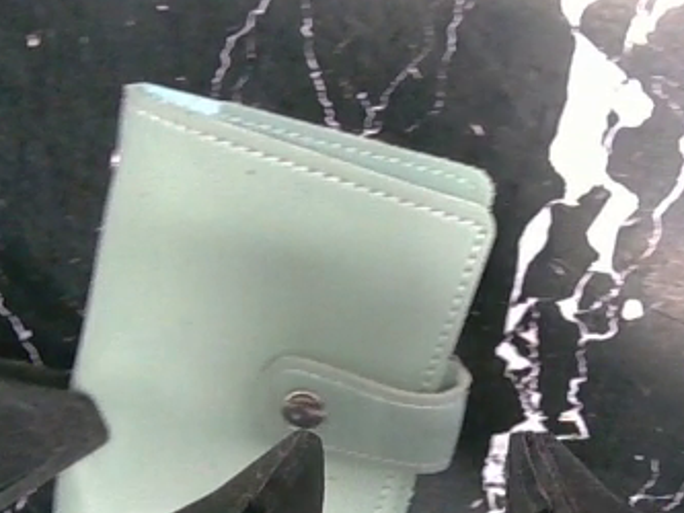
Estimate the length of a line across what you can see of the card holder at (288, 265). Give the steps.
Real span ≈ 8.2 cm
Opposite edges: (86, 313), (468, 382)
Apparent span = sqrt((468 - 86)^2 + (382 - 313)^2) = 388 px
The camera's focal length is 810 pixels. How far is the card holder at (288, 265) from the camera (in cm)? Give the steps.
Distance = focal length * real span / apparent span = 810 * 8.2 / 388 = 17.1 cm
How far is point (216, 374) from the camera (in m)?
0.171
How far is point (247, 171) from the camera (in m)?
0.155
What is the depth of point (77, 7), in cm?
15.9
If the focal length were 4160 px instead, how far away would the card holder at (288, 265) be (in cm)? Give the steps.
Distance = focal length * real span / apparent span = 4160 * 8.2 / 388 = 87.9 cm
